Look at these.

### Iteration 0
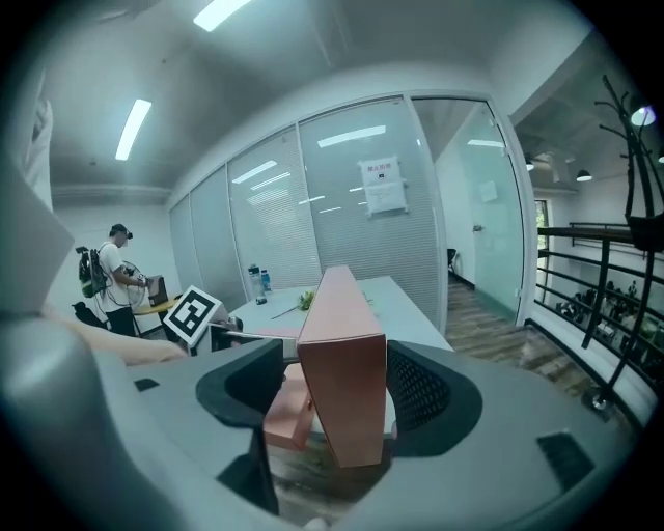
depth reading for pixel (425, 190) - 1.119m
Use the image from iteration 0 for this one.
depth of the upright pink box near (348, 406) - 0.079m
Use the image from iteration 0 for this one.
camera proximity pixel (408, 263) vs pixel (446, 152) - Pixel (408, 263)

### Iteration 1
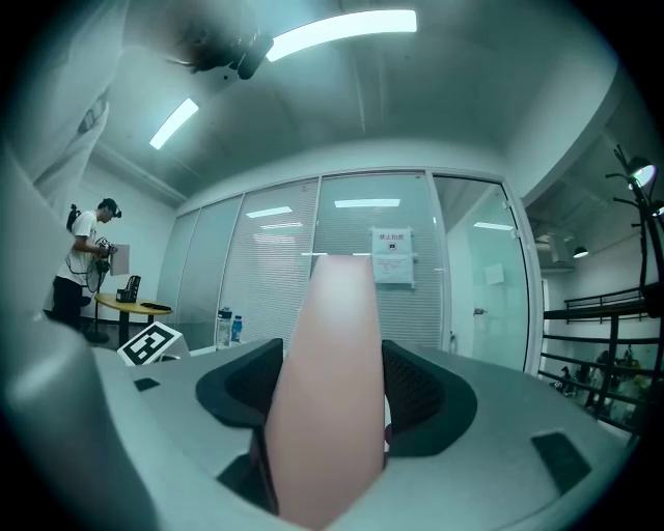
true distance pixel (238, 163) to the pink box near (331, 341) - 3.130m
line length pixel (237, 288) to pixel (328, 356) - 1.764m
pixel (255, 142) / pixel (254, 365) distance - 3.246m
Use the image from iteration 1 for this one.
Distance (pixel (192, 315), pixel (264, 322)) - 1.289m
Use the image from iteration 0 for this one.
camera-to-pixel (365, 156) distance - 1.203m
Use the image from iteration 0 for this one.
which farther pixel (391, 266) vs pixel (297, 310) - Pixel (391, 266)
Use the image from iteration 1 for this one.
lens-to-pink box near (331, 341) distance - 0.094m
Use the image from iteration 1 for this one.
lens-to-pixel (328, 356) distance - 0.086m
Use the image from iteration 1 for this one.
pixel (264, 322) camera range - 1.349m
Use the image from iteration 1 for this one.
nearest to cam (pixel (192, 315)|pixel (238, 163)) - Pixel (192, 315)
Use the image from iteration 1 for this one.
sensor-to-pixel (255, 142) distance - 2.142m
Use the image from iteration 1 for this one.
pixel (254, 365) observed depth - 0.062m
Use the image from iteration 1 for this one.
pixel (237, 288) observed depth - 1.529m
